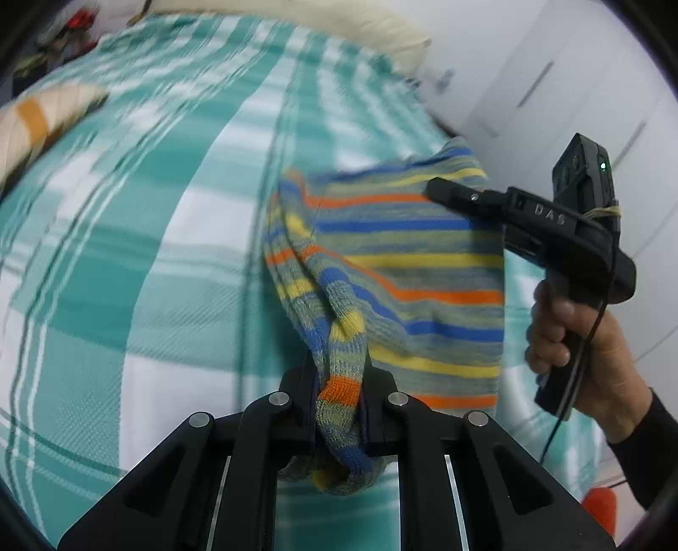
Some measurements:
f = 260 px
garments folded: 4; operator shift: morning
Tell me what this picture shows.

Black gripper jaws in the foreground and a hand-held black device on the right are handling a striped knit garment over a bed covered in green and white checks.

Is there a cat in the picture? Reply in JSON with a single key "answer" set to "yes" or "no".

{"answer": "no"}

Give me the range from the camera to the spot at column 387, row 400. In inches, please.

2.9 inches.

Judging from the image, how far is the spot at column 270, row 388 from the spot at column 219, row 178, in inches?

8.2 inches.

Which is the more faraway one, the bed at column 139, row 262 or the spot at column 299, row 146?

The spot at column 299, row 146.

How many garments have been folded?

4 garments have been folded.

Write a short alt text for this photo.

A striped knit garment is held up by grippers above a bed with a teal and white checked cover.

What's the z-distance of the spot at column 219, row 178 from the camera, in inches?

9.2 inches.

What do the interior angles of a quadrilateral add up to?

The interior angles of a quadrilateral add up to 360 degrees.

